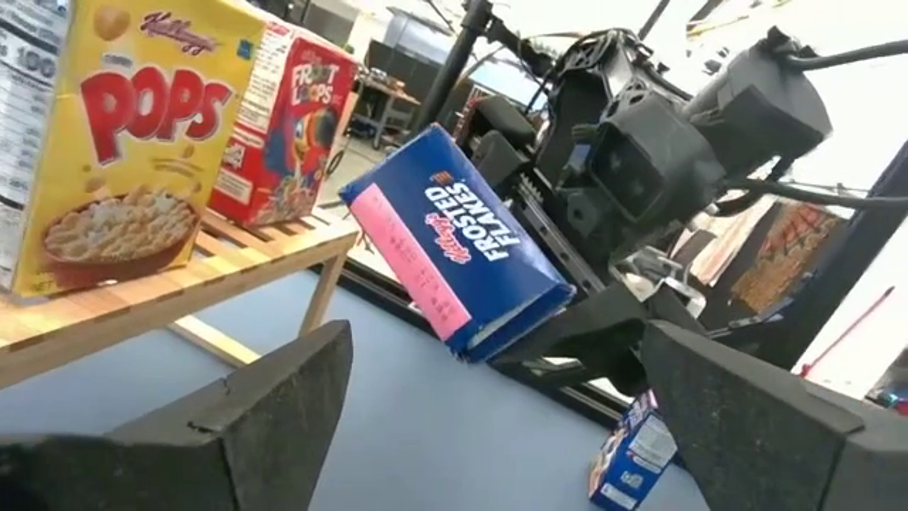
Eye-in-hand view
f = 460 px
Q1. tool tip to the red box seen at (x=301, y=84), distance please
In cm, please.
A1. 23.2

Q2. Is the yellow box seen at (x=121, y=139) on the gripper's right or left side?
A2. left

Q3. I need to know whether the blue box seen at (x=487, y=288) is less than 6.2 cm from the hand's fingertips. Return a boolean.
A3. true

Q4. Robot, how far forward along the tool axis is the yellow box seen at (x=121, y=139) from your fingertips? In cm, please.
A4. 6.7

